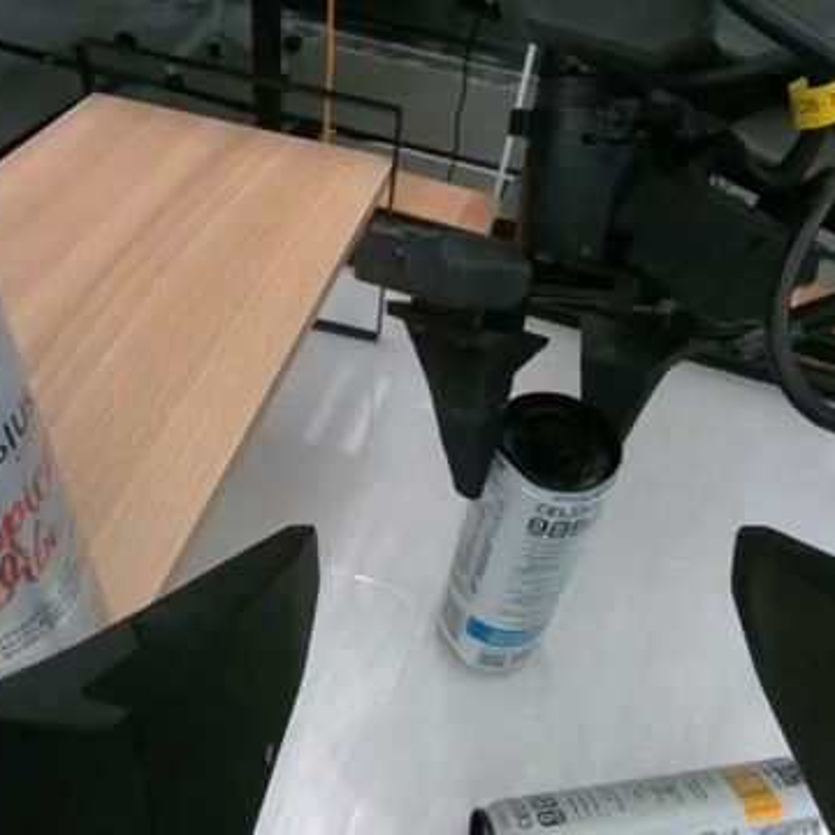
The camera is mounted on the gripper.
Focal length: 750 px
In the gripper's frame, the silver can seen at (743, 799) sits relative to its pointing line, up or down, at 20.0 cm down.
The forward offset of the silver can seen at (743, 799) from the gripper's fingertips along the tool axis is 14.4 cm.
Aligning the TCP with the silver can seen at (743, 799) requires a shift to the right.
